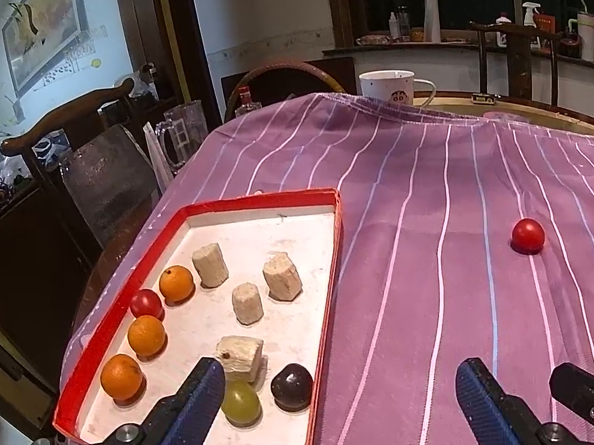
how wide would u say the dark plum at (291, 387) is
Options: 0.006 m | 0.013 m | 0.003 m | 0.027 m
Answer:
0.027 m
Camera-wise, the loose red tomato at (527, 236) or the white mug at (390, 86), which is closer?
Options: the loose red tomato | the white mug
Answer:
the loose red tomato
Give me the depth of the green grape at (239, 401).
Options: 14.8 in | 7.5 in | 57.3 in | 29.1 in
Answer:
7.5 in
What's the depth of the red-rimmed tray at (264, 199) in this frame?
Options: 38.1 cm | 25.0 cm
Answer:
38.1 cm
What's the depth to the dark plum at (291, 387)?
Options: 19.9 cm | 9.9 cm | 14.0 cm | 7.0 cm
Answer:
19.9 cm
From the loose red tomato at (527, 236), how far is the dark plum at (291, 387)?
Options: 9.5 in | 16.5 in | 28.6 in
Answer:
9.5 in
